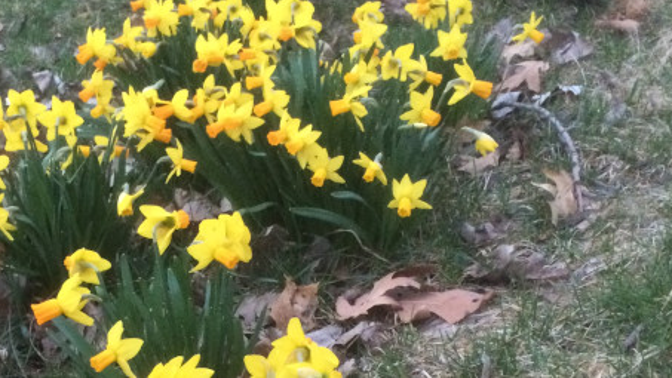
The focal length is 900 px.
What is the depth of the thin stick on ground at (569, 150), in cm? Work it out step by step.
Endpoints: (496, 104), (582, 210)
Actual size: about 42.4 cm
Apparent size = sqrt((582 - 496)^2 + (210 - 104)^2) = 136 px
Distance from the camera = focal length * actual size / apparent size = 900 * 42.4 / 136 = 280.6 cm
